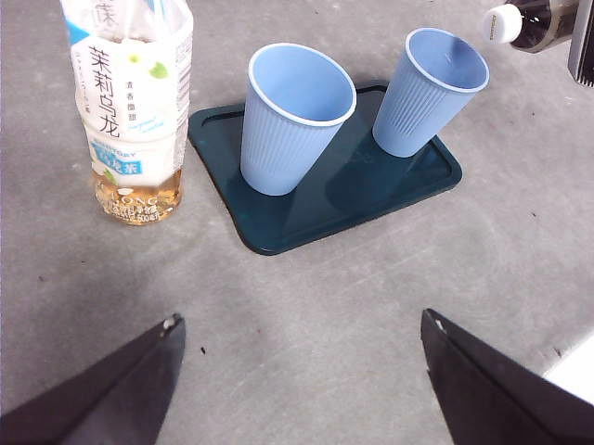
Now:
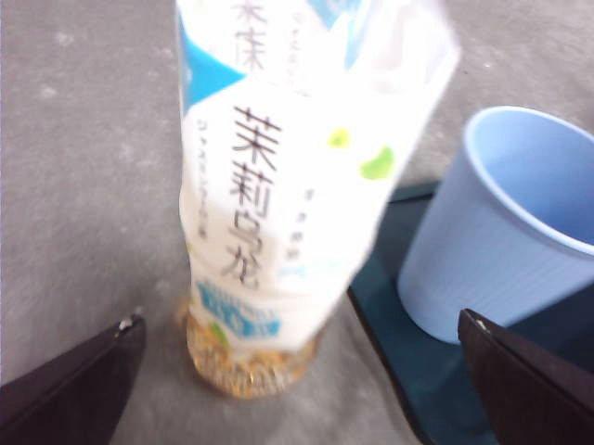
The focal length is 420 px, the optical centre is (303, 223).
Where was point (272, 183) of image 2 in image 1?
[111, 79]
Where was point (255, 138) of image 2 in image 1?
[99, 59]
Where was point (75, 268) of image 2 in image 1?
[14, 156]
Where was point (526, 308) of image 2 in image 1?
[297, 163]
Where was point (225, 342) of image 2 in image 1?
[114, 182]
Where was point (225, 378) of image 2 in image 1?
[120, 209]
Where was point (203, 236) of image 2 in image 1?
[88, 111]
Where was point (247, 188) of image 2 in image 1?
[102, 83]
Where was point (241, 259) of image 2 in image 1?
[108, 121]
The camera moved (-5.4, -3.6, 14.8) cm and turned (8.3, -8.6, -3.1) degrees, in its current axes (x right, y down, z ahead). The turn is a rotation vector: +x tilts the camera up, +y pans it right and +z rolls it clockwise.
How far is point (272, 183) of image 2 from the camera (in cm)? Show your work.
Match in image 1: (111, 79)
Lens distortion: small
With the camera's turn undone = (111, 79) rotated by (-8.3, 8.6, 3.1) degrees = (194, 142)
Parallax in x = 194 - 272 = -78 px
Pixels from centre = 194 - 303 = -109 px
Depth = (focal length * move right - pixels from centre * move ahead) / parallax = (420 * (-5.4) - (-109) * 14.8) / (-78) = (-2268 - (-1613.2)) / (-78) = -654.8 / (-78) = 8.4 cm
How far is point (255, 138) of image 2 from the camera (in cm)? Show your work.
Match in image 1: (99, 59)
Lens distortion: small
With the camera's turn undone = (99, 59) rotated by (-8.3, 8.6, 3.1) degrees = (186, 125)
Parallax in x = 186 - 255 = -69 px
Pixels from centre = 186 - 303 = -117 px
Depth = (focal length * move right - pixels from centre * move ahead) / parallax = (420 * (-5.4) - (-117) * 14.8) / (-69) = (-2268 - (-1731.6)) / (-69) = -536.4 / (-69) = 7.8 cm
